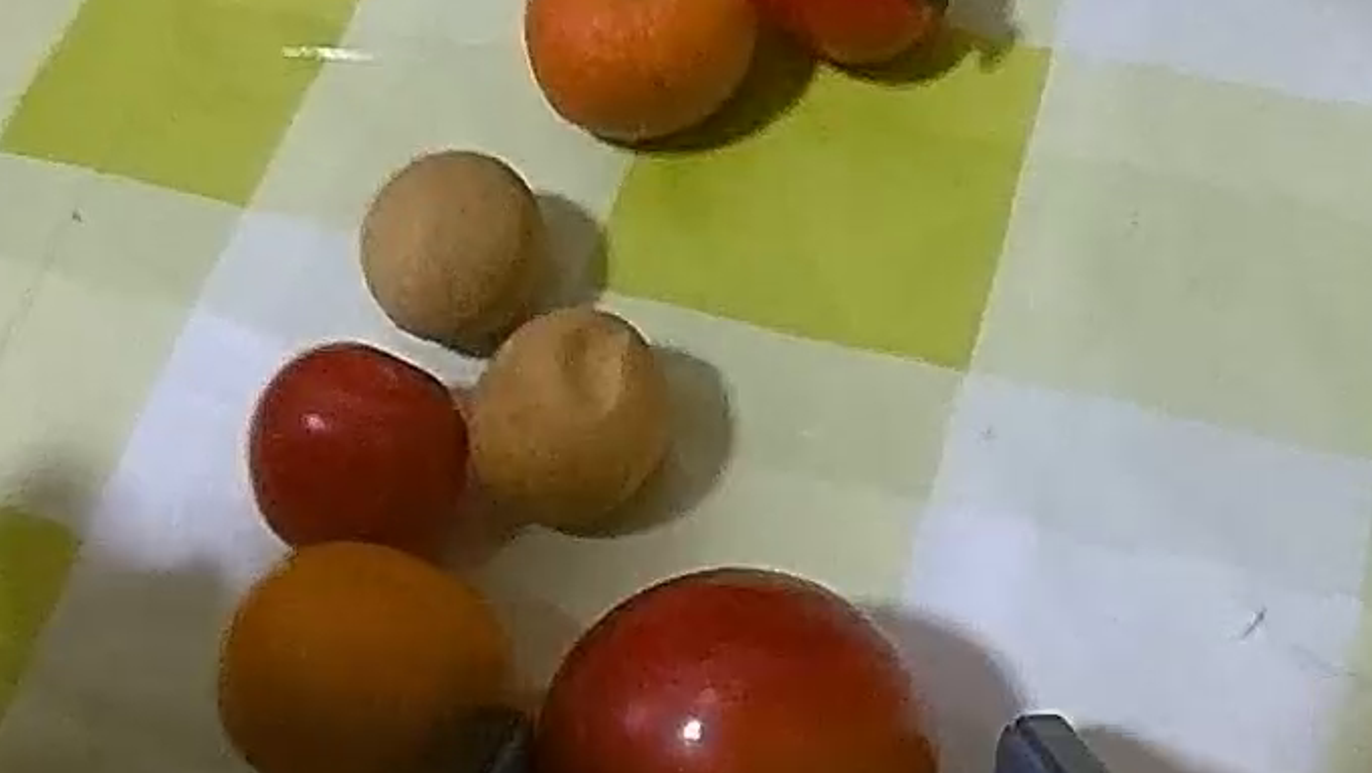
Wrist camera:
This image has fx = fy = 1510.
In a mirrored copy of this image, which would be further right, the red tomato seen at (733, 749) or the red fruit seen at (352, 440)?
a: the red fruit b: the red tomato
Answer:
a
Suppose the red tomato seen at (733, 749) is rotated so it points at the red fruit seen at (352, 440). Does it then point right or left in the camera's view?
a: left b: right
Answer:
a
